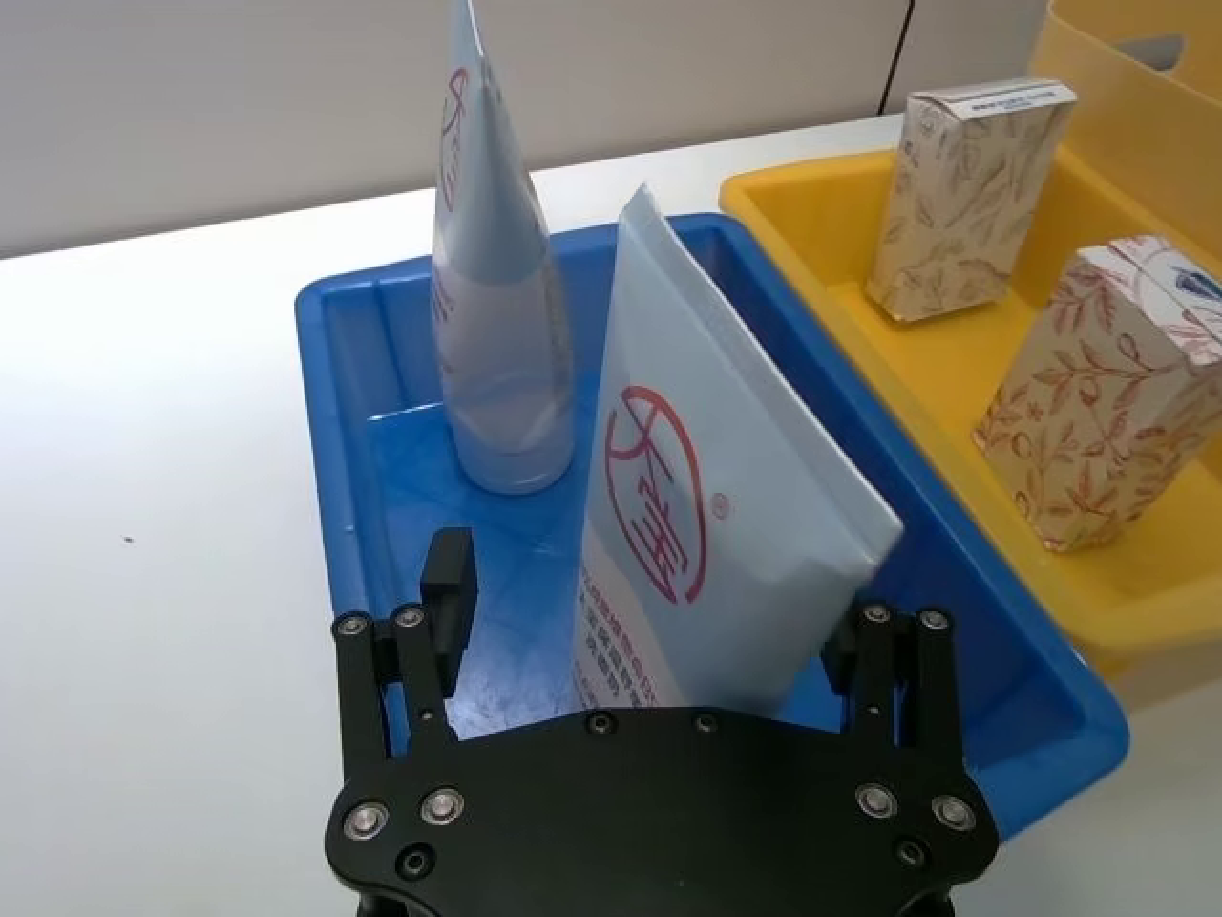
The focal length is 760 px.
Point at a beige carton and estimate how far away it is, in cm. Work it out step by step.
Pixel: (978, 144)
Endpoints: (944, 312), (994, 84)
Apparent size = sqrt((994 - 944)**2 + (312 - 84)**2) = 233 px
Real size ~ 10.2 cm
Distance from the camera = focal length * real size / apparent size = 760 * 10.2 / 233 = 33.3 cm
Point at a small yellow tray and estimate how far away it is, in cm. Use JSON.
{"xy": [821, 209], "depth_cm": 35.6}
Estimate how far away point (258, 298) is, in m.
0.392
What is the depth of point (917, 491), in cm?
22.4
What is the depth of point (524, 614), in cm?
26.9
